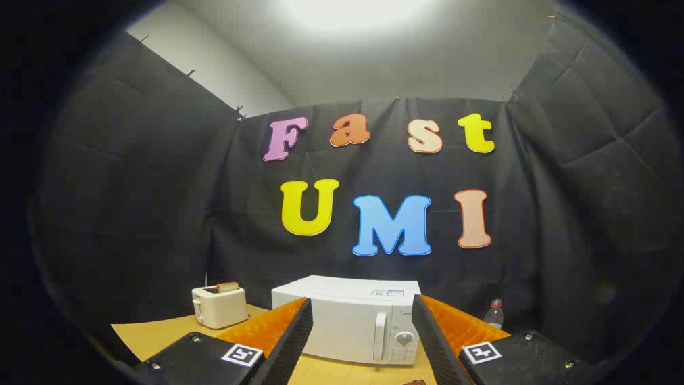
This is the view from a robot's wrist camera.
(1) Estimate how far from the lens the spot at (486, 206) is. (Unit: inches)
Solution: I'd say 32.9 in.
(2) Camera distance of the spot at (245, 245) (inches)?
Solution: About 41.6 in from the camera.
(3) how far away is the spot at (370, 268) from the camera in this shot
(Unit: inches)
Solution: The spot at (370, 268) sits about 34.2 in away.
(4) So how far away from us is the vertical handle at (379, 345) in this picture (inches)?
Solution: 15.4 in, roughly.
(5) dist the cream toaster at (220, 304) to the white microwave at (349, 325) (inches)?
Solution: They're about 18.5 in apart.
